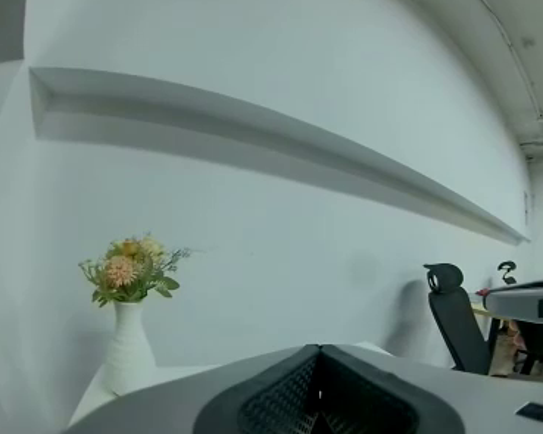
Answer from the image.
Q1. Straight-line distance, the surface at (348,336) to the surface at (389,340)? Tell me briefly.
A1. The straight-line distance between the surface at (348,336) and the surface at (389,340) is 33.1 centimeters.

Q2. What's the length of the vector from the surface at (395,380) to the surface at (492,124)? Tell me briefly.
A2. The Euclidean distance from the surface at (395,380) to the surface at (492,124) measures 288.2 centimeters.

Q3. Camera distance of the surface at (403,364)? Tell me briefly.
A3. The distance between the lens and the surface at (403,364) is 6.9 centimeters.

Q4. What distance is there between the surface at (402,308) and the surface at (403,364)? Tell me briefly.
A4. Measured in 3D, the distance from the surface at (402,308) to the surface at (403,364) is 124.9 centimeters.

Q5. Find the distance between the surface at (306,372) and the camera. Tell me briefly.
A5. The z-distance from the camera to the surface at (306,372) is 8.3 centimeters.

